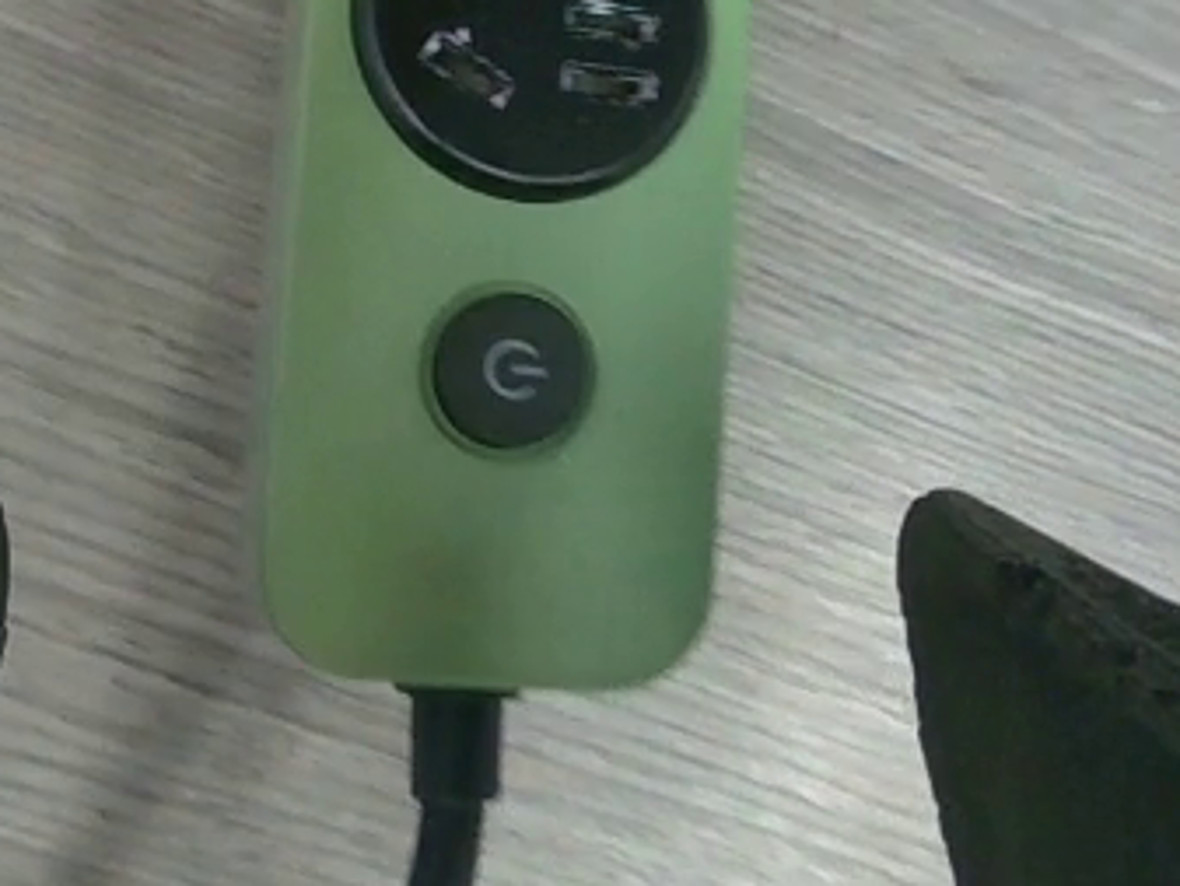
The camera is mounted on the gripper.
If you crop this photo from the top edge downward, is the round black button at 509,351 the last of the two to be cut away, compared with the green power strip?
=> yes
Turn the image a quarter turn anticlockwise: which of the round black button at 509,351 or the green power strip is then nearer the left-hand edge?
=> the green power strip
